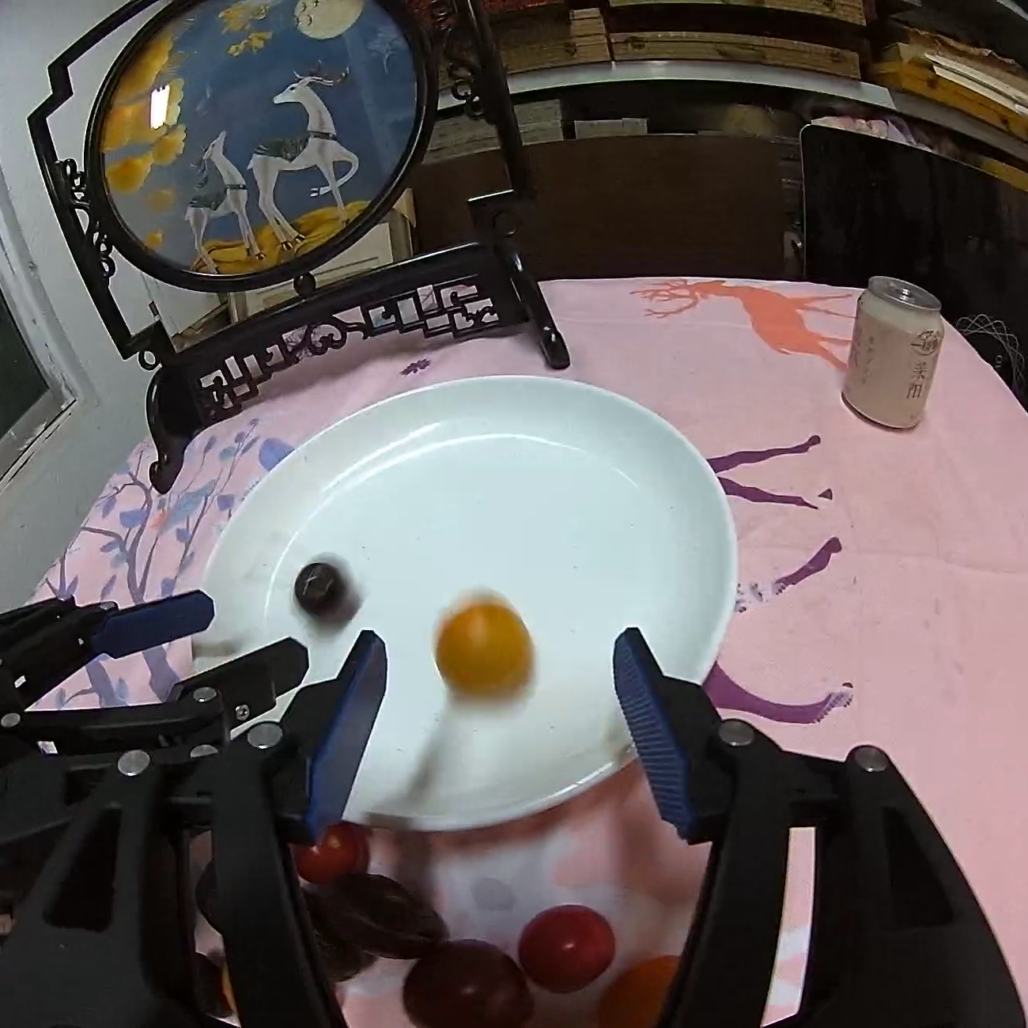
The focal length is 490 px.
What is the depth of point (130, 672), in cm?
22.8
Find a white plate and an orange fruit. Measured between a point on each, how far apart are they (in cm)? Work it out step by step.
White plate: pixel (511, 444), depth ≈ 28.5 cm
Orange fruit: pixel (485, 657), depth ≈ 16.3 cm
Difference across the image ≈ 9.2 cm
Depth difference = 28.5 − 16.3 = 12.2 cm
Total distance = √(difference across the image² + depth difference²) = √(9.2² + 12.2²) = 15.3 cm
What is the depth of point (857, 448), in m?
0.238
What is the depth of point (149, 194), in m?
0.255
